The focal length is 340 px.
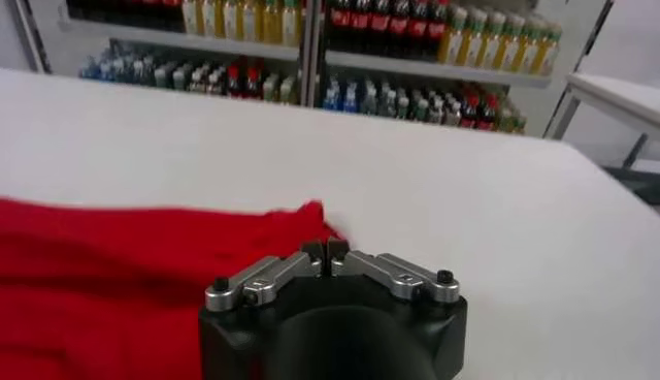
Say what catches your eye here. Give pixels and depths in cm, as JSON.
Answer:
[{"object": "red cloth", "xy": [124, 268], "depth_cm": 25.5}]

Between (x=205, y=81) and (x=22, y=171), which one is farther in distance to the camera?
(x=205, y=81)

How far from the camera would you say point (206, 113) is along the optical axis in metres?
0.52

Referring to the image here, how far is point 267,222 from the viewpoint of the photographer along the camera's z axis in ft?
1.02

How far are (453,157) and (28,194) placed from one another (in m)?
0.49

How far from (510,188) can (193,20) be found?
1259 millimetres

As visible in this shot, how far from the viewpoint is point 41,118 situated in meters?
0.45

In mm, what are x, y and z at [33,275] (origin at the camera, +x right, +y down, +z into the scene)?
(-217, 59, 245)

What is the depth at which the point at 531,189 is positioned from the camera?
17.21 inches

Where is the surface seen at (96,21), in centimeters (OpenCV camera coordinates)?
(-86.7, -63.0, 123.7)

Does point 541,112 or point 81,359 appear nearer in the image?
point 81,359

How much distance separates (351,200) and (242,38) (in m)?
1.14

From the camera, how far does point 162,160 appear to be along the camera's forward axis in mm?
394

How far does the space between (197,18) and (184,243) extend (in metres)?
1.23

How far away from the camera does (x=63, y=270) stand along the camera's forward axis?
0.25 metres

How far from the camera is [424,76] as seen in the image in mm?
1537

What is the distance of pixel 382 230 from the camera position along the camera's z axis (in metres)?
0.34

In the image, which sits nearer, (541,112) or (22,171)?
(22,171)
